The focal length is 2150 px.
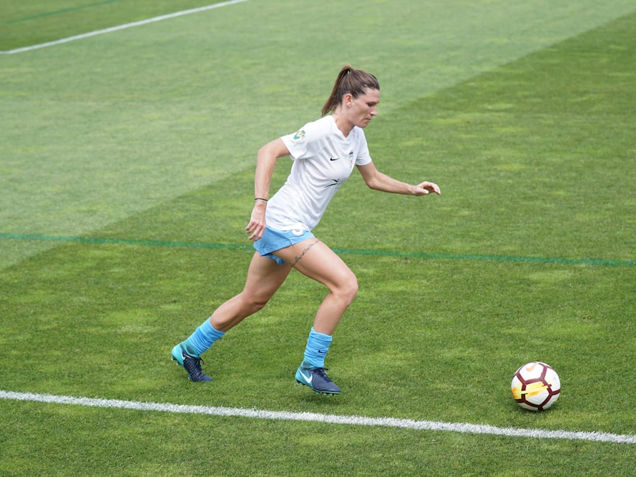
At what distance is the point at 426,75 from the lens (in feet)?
119

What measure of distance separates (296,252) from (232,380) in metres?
1.40

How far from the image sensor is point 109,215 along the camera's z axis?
22251mm

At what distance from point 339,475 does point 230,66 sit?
92.4ft

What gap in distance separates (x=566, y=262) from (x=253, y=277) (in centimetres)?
541

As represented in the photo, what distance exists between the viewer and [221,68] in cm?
3896

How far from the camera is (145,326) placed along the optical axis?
16.1 m

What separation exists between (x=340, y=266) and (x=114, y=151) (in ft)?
49.2

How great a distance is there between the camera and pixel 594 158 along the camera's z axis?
25210mm

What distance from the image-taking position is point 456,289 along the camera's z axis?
56.8 feet

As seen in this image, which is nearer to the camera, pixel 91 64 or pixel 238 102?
pixel 238 102

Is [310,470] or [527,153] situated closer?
[310,470]

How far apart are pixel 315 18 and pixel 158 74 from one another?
1241 centimetres

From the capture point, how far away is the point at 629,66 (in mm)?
36380

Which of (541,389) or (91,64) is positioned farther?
(91,64)

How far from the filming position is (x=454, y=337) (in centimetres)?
1530

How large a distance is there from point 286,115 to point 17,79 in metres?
8.97

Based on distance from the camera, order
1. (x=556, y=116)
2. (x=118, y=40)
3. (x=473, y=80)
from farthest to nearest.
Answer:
(x=118, y=40), (x=473, y=80), (x=556, y=116)

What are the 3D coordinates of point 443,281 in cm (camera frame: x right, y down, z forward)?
(104, 35, 1773)

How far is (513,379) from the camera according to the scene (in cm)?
1296

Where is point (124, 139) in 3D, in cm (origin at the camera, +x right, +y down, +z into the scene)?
(-260, -133, 2890)

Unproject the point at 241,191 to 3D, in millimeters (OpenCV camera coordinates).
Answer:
(-847, -523, 23807)

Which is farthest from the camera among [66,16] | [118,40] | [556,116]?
[66,16]
